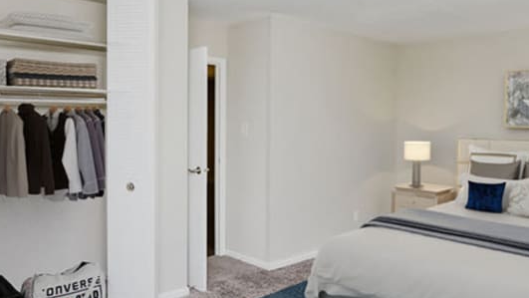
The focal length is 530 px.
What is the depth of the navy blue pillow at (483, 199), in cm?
462.1
